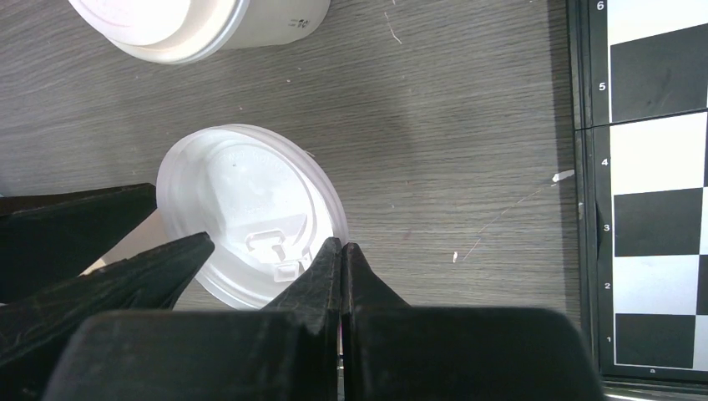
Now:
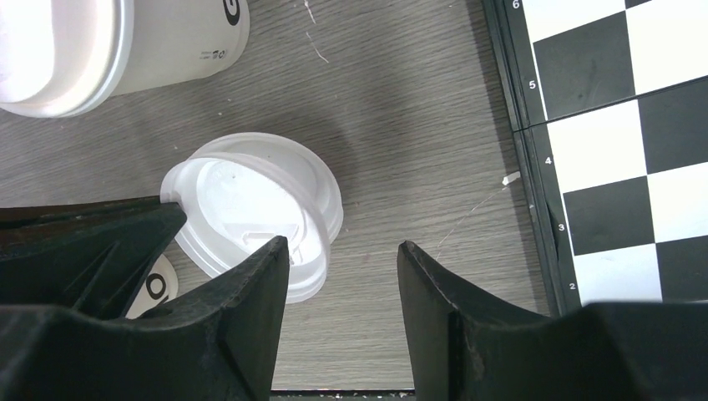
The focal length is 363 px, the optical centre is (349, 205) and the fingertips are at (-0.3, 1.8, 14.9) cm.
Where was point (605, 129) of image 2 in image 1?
[668, 138]
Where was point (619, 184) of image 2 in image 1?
[672, 192]
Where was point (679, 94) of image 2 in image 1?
out of view
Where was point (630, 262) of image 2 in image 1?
[670, 270]
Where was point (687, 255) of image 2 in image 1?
out of view
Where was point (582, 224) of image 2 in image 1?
[628, 227]
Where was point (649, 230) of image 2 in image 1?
[695, 241]
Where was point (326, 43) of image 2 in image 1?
[401, 25]
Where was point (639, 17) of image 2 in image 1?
out of view
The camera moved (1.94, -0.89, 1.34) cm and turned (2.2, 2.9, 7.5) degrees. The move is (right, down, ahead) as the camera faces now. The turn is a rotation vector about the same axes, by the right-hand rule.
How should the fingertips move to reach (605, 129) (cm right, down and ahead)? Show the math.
In image 1: (668, 138)
Lens distortion: small
Corrected for the turn = (668, 138) rotated by (-2.2, -2.9, -7.5) degrees = (625, 117)
Shift in x = 625 - 605 = 20 px
Pixels from centre = 625 - 349 = 276 px
Depth = (focal length * move right - pixels from centre * move ahead) / shift = (363 * 1.94 - 276 * 1.34) / 20 = (704.22 - 369.84) / 20 = 334.38 / 20 = 16.7 cm
Right of the camera: about 12.0 cm
Down from the camera: about -3.5 cm
Offset = (right, down, depth) - fingertips = (12.0, -3.5, 16.7) - (-0.3, 1.8, 14.9) = (12.3, -5.3, 1.8) cm
Would the fingertips close on that exact spot? no
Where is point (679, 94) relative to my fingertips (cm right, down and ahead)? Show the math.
In image 1: out of view, so can't triangulate
Depth by eye: about 15.1 cm
Right of the camera: about 13.9 cm
Down from the camera: about -4.7 cm
Offset = (right, down, depth) - fingertips = (13.9, -4.7, 15.1) - (-0.3, 1.8, 14.9) = (14.2, -6.5, 0.2) cm
Would the fingertips close on that exact spot? no
